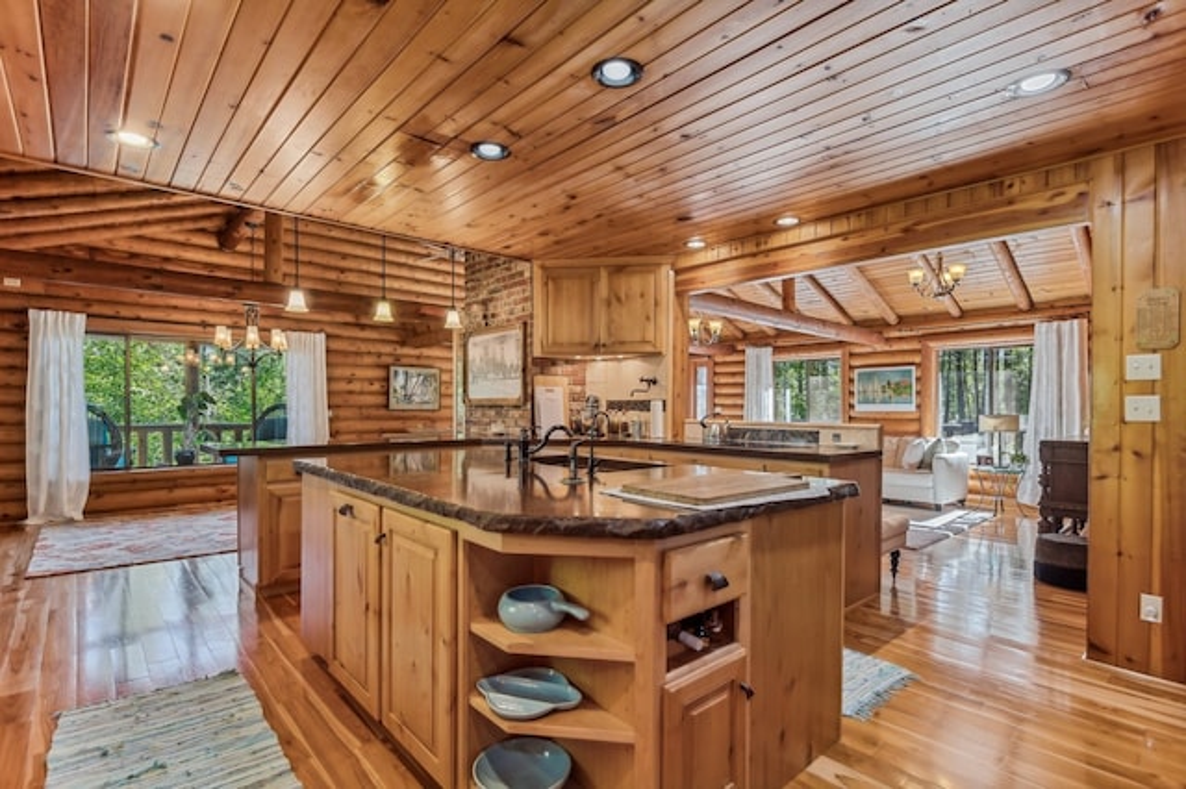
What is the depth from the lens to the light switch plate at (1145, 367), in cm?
273.6
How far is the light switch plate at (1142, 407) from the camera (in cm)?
274.0
